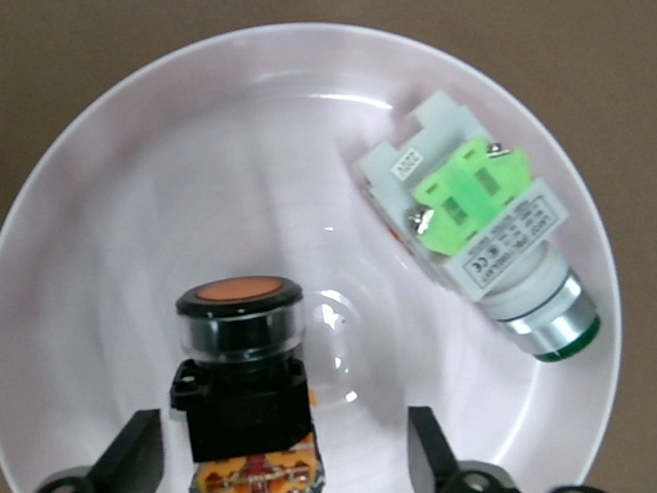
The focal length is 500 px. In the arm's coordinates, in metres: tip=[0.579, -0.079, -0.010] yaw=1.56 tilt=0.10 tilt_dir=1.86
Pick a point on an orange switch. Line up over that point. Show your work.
Orange switch: at (241, 395)
Spot straight below the gripper: (283, 424)
Gap right in the image ≈ -0.012 m
Gap up in the image ≈ 0.024 m
Image right, in the arm's axes = (cos(yaw), sin(yaw)) = (cos(1.56), sin(1.56)) = (0.011, 1.000)
Image up, in the arm's axes = (-sin(yaw), cos(yaw)) = (-1.000, 0.011)
Move = gap right * image right + gap up * image up = -0.012 * (0.011, 1.000) + 0.024 * (-1.000, 0.011) = (-0.024, -0.012) m
Goal = tip + move = (0.579, -0.079) + (-0.024, -0.012) = (0.555, -0.091) m
Length of the move = sqrt((-0.024)^2 + (-0.012)^2) = 0.027 m
Lined up already (within 0.02 m)? 0.027 >= 0.02, so no
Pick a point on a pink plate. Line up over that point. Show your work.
Pink plate: at (148, 216)
Spot straight below the gripper: (283, 424)
Gap right in the image ≈ -0.040 m
Gap up in the image ≈ 0.070 m
Image right, in the arm's axes = (cos(yaw), sin(yaw)) = (cos(1.56), sin(1.56)) = (0.011, 1.000)
Image up, in the arm's axes = (-sin(yaw), cos(yaw)) = (-1.000, 0.011)
Move = gap right * image right + gap up * image up = -0.040 * (0.011, 1.000) + 0.070 * (-1.000, 0.011) = (-0.070, -0.039) m
Goal = tip + move = (0.579, -0.079) + (-0.070, -0.039) = (0.509, -0.118) m
Length of the move = sqrt((-0.070)^2 + (-0.039)^2) = 0.080 m
Lined up already (within 0.02 m)? 0.080 >= 0.02, so no
